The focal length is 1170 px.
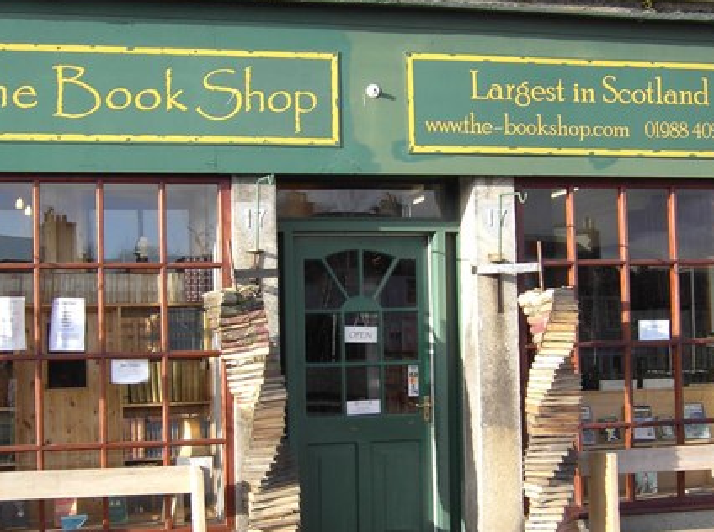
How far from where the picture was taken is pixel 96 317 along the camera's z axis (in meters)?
7.42

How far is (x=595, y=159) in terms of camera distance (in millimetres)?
8060

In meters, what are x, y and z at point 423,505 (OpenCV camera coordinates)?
(0.46, 1.65, 7.99)

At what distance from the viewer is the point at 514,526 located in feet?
25.4

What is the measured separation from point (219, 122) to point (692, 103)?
335 cm

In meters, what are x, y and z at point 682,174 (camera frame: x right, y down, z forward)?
(2.30, -0.65, 8.21)

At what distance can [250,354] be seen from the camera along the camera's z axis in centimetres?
695

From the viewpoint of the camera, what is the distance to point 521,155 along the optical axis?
7.92 m

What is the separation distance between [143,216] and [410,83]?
195 centimetres

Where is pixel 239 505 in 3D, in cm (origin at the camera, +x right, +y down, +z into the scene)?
(-75, 153, 744)

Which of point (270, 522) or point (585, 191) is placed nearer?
point (270, 522)

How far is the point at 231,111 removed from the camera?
24.5ft

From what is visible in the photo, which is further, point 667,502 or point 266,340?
point 667,502

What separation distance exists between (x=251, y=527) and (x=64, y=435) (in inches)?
53.7

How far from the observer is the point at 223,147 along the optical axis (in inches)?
293

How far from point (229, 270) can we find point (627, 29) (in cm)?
327

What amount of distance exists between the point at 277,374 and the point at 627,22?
353 cm

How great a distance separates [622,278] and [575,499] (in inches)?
62.1

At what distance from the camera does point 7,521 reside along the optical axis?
7258 mm

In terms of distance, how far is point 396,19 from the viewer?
7.76m
